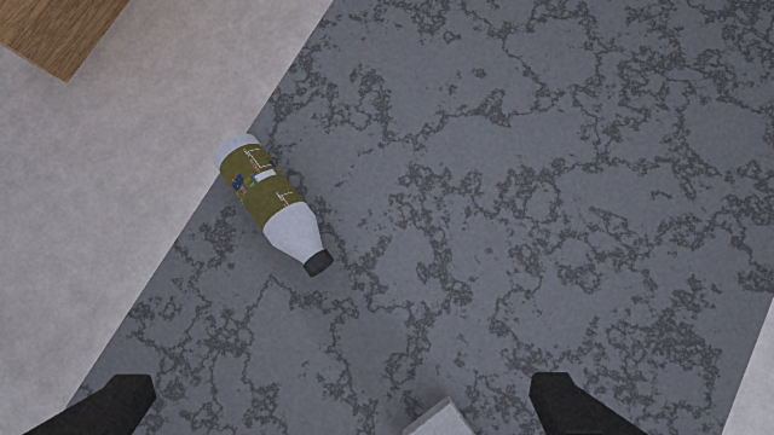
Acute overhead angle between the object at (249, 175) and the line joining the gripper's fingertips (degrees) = 52
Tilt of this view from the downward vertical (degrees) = 13
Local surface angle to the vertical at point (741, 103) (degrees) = 90
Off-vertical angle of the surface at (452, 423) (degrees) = 90
